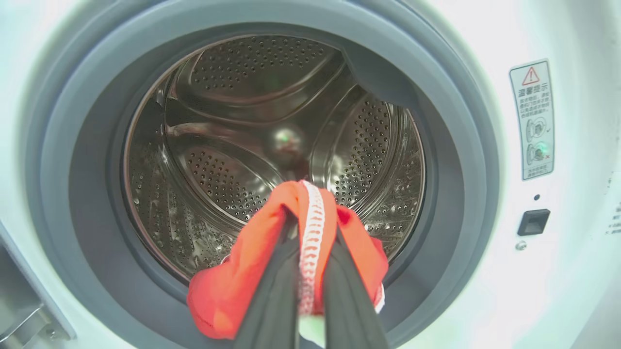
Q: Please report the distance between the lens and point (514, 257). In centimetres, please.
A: 18.1
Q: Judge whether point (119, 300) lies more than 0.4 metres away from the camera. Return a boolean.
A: false
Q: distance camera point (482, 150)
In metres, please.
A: 0.143
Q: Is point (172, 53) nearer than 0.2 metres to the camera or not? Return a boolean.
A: true
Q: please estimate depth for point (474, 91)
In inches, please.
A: 5.0
